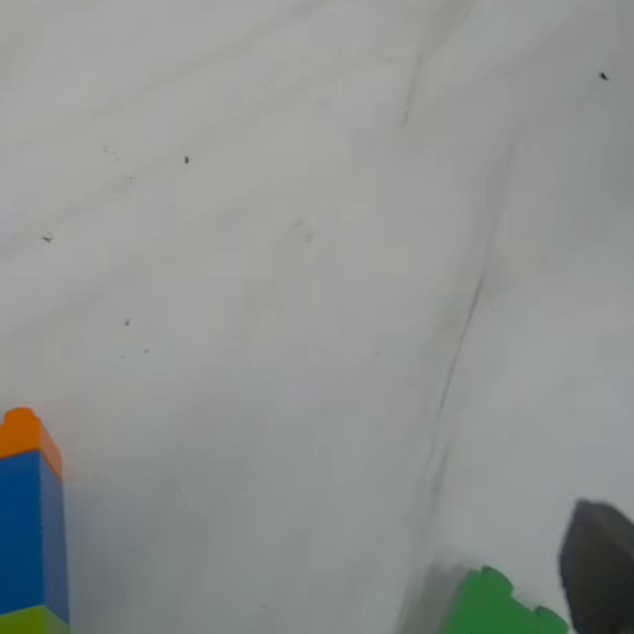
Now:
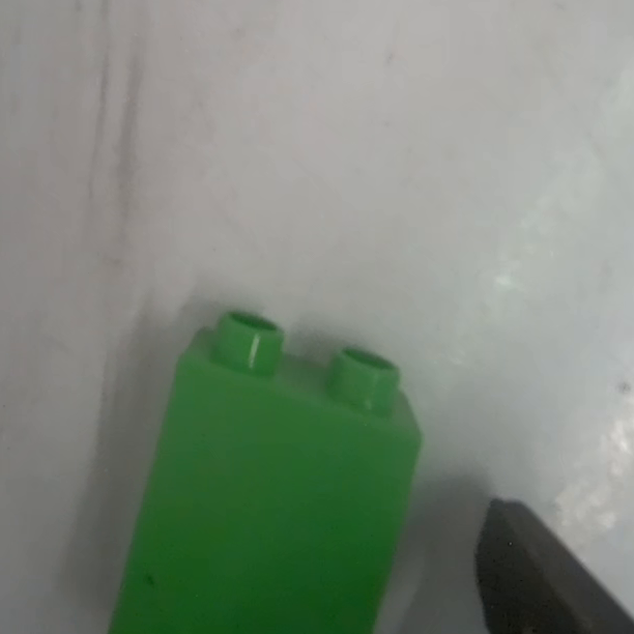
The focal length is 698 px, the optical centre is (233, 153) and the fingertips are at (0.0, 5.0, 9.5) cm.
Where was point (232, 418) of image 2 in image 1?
[483, 618]
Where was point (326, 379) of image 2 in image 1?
[533, 613]
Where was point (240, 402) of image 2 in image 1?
[488, 610]
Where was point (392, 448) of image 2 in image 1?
out of view
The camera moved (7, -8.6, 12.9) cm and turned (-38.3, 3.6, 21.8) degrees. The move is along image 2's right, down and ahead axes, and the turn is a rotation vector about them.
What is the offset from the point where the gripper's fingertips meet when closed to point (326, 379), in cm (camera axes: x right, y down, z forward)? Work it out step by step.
Match in image 1: (533, 613)
Lens distortion: small, but non-square pixels can throw off triangulation
Estimated depth ≈ 9.2 cm
Right of the camera ≈ 1.2 cm
Down from the camera ≈ 2.8 cm
From the fingertips = (right, down, depth) − fingertips = (1.2, 2.8, 9.2) − (0.0, 5.0, 9.5) = (1.2, -2.2, -0.3) cm
Would closing now pinch that exact spot? no
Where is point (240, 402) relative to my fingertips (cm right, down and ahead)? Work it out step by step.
Match in image 1: (488, 610)
Lens distortion: small, but non-square pixels can throw off triangulation
Estimated depth ≈ 8.7 cm
Right of the camera ≈ 0.1 cm
Down from the camera ≈ 2.9 cm
From the fingertips = (right, down, depth) − fingertips = (0.1, 2.9, 8.7) − (0.0, 5.0, 9.5) = (0.1, -2.1, -0.8) cm
Would closing now pinch that exact spot? no
